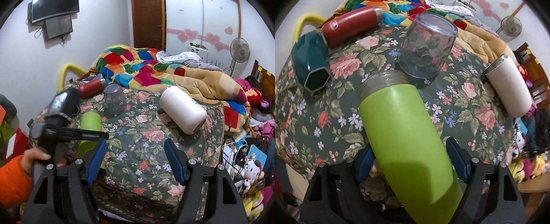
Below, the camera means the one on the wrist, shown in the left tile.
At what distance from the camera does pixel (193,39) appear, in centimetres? 139.8 cm.
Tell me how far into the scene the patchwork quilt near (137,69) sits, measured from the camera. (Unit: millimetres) 819 mm.
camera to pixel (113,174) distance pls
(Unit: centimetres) 22.3 cm.
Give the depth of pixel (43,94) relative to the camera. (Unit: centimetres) 94.8 cm.
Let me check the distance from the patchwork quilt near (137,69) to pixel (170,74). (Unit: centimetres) 27.3 cm.
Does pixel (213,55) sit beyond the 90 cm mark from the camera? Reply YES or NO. YES.
